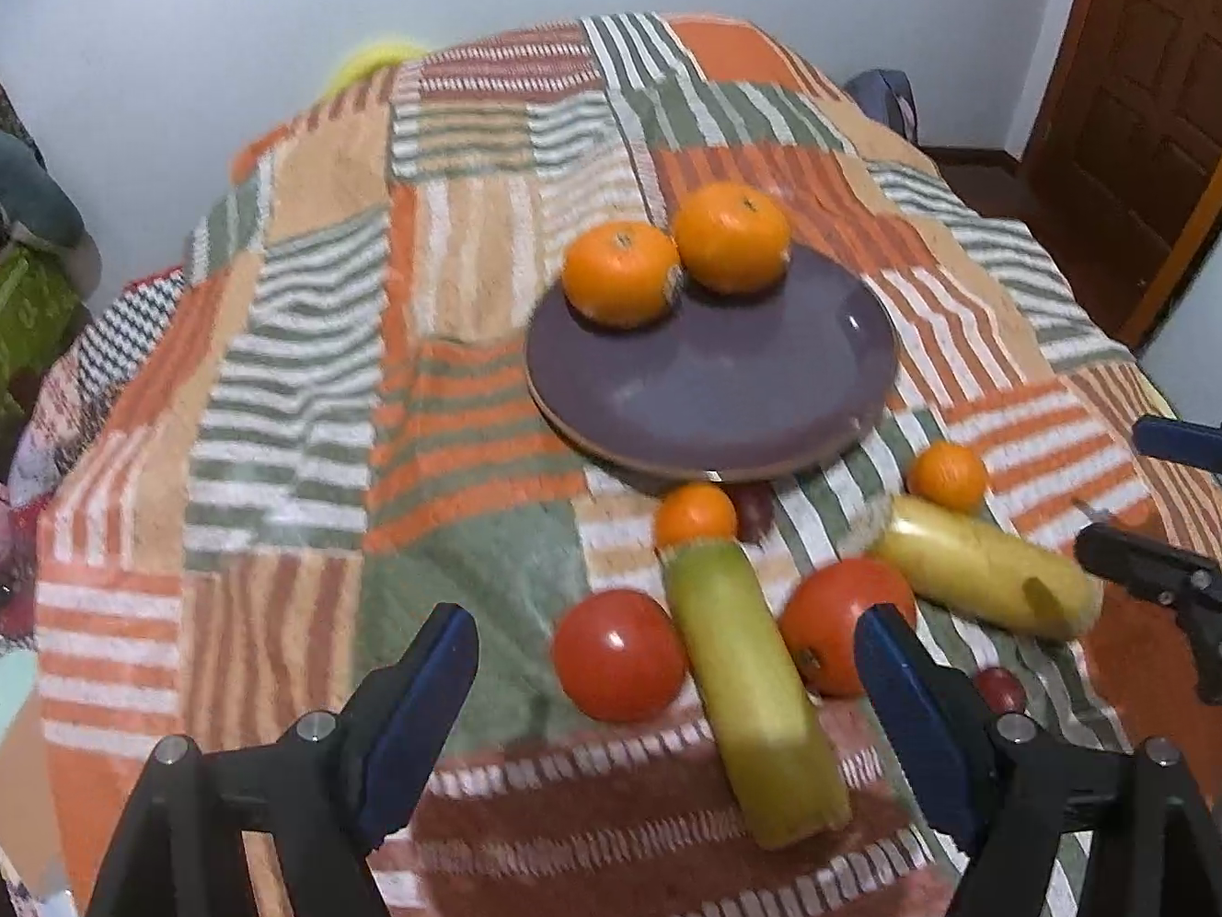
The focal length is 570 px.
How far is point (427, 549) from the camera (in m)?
0.227
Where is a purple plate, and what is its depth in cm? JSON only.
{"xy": [760, 388], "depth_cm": 27.7}
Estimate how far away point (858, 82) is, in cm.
117.6
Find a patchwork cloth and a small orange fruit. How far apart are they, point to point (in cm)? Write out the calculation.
Patchwork cloth: pixel (331, 454), depth ≈ 25.2 cm
Small orange fruit: pixel (622, 272), depth ≈ 27.3 cm
Offset across the image ≈ 17.4 cm
Depth offset = 27.3 - 25.2 = 2.1 cm
Distance = √(offset across the image² + depth offset²) = √(17.4² + 2.1²) = 17.5 cm
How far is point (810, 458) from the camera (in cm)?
23.1
